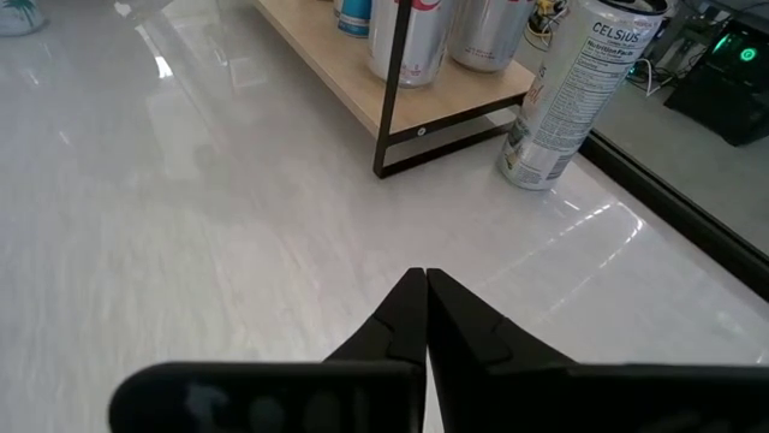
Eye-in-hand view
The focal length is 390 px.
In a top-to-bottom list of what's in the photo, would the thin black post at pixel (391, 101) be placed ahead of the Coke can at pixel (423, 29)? No
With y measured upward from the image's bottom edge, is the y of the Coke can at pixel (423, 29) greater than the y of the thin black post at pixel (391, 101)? Yes
